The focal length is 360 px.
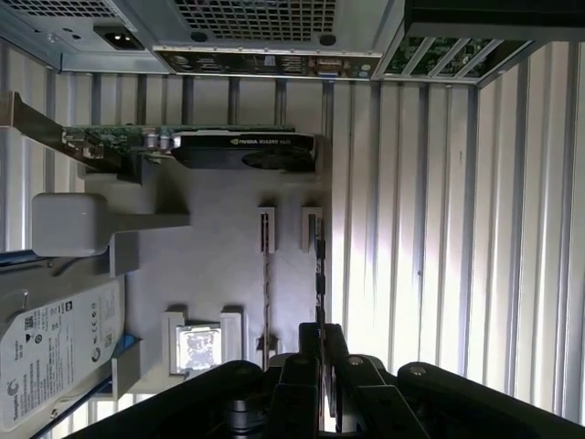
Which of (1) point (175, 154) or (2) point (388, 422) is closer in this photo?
(2) point (388, 422)

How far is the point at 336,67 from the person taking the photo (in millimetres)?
259

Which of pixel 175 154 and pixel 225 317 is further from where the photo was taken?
pixel 225 317

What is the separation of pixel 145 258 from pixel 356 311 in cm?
18.1

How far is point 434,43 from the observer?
22.4 cm

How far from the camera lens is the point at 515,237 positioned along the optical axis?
11.73 inches

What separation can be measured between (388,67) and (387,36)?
0.148ft

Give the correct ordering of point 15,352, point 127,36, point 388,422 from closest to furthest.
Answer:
point 388,422 < point 15,352 < point 127,36

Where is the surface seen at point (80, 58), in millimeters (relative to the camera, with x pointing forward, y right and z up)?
(292, -174, 134)

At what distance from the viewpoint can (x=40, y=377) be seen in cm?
20.8

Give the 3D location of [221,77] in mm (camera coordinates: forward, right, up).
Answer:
(297, -59, 120)

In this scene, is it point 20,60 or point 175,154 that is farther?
point 20,60

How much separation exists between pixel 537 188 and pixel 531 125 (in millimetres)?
52

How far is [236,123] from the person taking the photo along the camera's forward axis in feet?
0.980

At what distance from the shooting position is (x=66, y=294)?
227mm

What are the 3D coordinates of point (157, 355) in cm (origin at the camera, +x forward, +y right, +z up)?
(30.2, -11.4, -11.1)

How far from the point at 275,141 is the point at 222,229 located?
104 millimetres

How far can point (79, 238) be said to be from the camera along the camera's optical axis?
0.529ft

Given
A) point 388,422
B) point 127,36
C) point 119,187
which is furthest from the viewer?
point 119,187

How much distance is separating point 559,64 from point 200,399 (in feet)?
1.169

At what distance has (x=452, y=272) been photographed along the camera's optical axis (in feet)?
0.984

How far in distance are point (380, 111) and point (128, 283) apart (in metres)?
0.252

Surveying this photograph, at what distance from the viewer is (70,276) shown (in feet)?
0.764
